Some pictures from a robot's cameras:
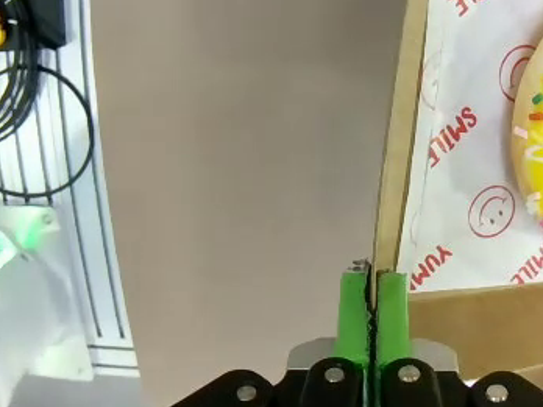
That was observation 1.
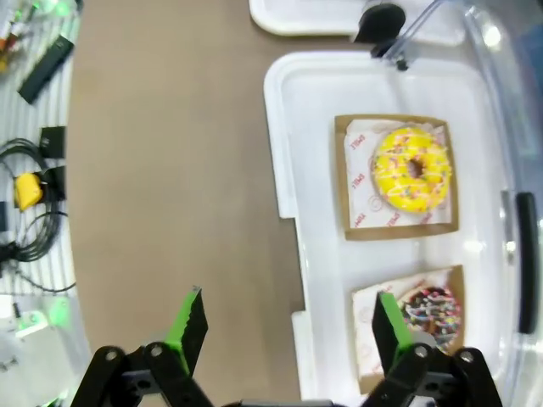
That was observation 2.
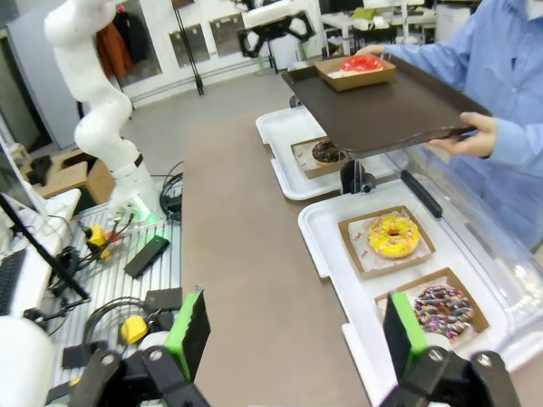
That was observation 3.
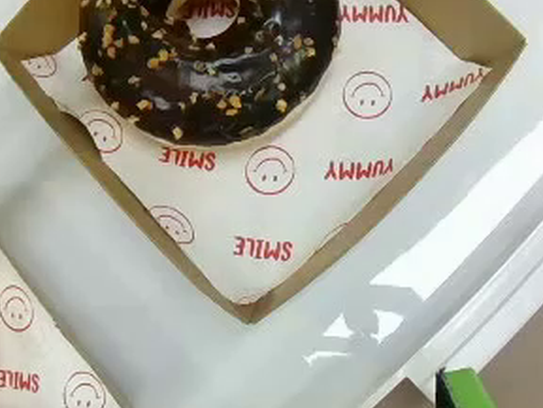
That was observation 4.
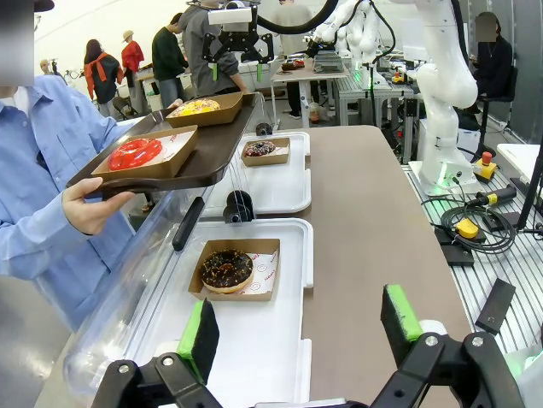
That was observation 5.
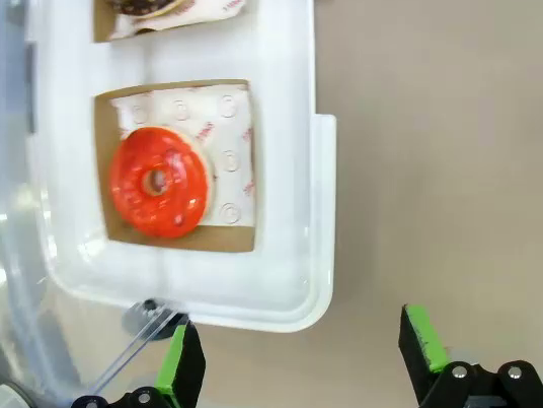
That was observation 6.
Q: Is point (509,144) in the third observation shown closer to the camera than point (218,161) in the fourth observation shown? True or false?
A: False.
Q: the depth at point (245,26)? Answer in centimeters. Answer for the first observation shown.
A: 37.8
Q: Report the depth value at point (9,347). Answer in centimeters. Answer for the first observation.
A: 52.2
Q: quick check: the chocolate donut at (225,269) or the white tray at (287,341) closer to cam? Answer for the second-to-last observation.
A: white tray
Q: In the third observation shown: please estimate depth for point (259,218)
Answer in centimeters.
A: 71.5
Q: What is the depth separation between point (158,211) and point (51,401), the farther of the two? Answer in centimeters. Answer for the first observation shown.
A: 127.6
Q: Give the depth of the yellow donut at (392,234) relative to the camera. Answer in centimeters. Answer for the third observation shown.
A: 56.5
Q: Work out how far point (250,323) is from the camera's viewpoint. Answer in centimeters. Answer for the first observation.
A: 47.2
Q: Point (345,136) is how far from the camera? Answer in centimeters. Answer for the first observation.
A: 40.4
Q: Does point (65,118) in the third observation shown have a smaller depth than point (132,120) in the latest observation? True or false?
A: False.
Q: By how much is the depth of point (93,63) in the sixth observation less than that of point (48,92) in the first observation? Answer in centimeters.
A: 24.5
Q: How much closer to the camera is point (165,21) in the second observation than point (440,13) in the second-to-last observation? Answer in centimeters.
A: 26.9
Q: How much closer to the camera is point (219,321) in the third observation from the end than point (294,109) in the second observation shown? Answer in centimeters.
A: 8.2
